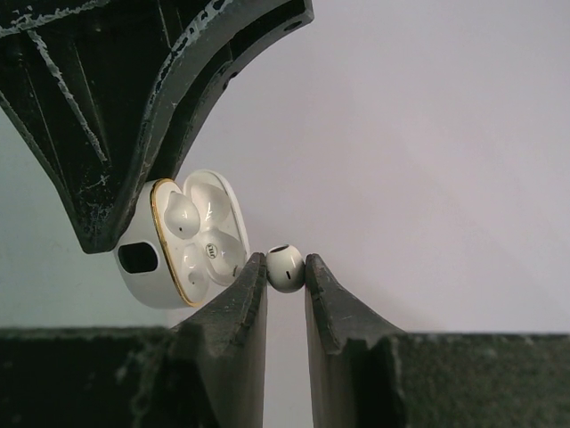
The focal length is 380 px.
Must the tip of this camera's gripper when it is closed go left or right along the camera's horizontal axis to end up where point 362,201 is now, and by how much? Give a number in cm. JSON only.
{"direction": "right", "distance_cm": 14.5}

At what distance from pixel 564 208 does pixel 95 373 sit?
2.627 feet

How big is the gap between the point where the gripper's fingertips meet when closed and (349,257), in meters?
0.58

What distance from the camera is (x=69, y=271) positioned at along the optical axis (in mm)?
526

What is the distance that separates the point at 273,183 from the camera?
0.76 metres

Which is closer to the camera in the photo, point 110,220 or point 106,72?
point 106,72

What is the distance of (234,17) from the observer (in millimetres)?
107

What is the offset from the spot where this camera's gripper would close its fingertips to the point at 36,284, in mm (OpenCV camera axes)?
(-305, 69, 320)

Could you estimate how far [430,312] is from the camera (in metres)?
0.68

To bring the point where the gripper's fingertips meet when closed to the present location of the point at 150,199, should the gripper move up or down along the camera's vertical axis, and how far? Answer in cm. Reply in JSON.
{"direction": "up", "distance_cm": 2.3}

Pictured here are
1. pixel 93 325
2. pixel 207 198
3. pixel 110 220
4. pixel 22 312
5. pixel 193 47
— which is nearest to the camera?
pixel 193 47

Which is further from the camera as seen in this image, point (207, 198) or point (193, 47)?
point (207, 198)

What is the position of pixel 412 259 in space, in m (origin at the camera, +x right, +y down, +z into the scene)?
(0.232, 0.083, 0.695)

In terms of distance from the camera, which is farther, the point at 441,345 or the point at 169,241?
the point at 169,241

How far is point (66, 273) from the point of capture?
52.0 cm

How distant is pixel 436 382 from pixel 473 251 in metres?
0.72

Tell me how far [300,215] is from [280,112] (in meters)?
0.21

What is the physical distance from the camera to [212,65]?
13.6 centimetres

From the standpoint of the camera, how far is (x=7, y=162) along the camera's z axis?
0.46m

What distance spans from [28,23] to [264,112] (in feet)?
2.26

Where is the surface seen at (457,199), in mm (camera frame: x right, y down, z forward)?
(312, -27, 691)

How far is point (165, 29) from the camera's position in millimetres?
108

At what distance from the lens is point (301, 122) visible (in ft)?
2.50

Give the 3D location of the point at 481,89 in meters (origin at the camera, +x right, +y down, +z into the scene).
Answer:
(0.363, -0.230, 0.701)

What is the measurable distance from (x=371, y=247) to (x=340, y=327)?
25.70 inches

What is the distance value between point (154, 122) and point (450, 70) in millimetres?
732

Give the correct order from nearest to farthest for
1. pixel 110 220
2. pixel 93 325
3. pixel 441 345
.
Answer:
pixel 441 345
pixel 110 220
pixel 93 325
